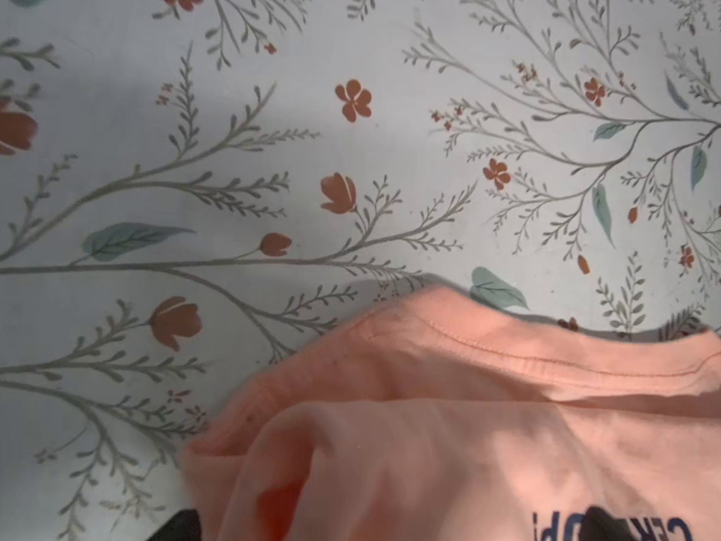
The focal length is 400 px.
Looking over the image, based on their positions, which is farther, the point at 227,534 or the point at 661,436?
the point at 661,436

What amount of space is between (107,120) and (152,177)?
2.1 cm

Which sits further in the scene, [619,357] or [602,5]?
[602,5]

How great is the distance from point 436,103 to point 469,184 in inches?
1.48

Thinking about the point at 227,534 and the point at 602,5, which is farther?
the point at 602,5

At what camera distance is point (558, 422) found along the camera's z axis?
15.7 centimetres

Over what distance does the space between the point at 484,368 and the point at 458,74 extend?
0.13 meters

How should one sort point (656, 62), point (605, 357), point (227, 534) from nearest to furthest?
1. point (227, 534)
2. point (605, 357)
3. point (656, 62)

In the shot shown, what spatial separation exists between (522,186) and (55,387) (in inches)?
7.85

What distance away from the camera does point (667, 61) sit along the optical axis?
25.6cm

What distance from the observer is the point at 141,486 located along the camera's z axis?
4.98 inches

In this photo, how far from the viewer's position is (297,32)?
0.570ft

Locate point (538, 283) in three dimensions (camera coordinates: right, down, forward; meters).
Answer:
(0.087, 0.006, 0.191)

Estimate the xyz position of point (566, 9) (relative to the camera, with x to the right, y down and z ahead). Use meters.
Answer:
(0.117, -0.137, 0.231)

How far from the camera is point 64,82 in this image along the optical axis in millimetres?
143

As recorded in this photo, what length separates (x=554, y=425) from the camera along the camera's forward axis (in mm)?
152

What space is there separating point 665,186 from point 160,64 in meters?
0.27

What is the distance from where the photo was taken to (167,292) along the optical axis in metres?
0.14

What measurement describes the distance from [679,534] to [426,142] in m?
0.20

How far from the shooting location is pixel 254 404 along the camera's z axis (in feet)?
0.45

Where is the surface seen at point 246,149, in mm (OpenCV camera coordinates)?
(-42, -41, 158)

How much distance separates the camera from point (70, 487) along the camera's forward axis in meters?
0.12

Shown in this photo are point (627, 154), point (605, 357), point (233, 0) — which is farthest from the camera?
point (627, 154)
